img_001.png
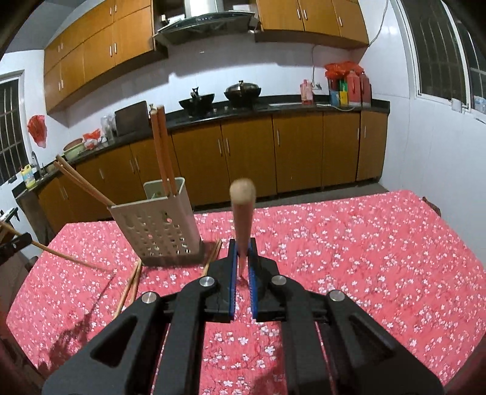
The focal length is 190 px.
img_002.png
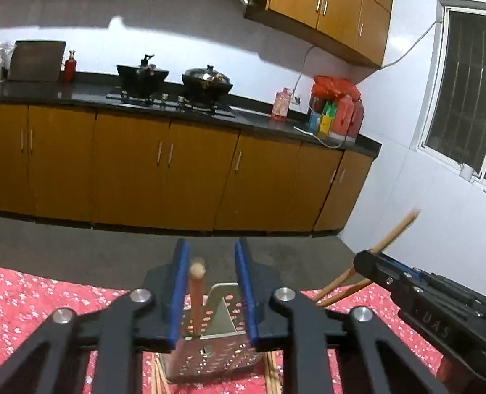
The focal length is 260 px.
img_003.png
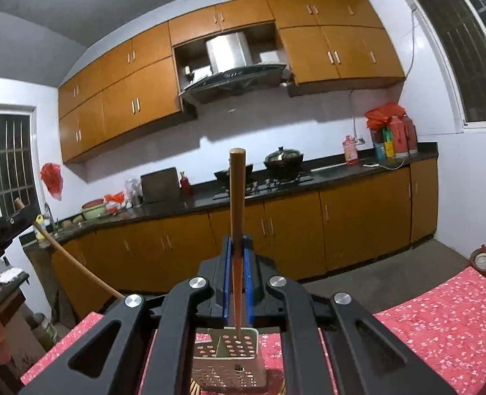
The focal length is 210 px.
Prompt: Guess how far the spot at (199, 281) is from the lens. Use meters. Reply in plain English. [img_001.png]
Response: Close to 0.08 m.

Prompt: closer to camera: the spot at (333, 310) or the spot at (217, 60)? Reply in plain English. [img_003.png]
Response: The spot at (333, 310) is the nearer one.

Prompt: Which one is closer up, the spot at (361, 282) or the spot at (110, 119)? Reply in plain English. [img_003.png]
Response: the spot at (361, 282)

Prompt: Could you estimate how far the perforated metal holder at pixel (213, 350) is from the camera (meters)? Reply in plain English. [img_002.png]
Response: It's about 0.23 m away.

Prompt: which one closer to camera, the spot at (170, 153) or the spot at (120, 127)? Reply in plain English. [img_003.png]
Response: The closer one is the spot at (120, 127).

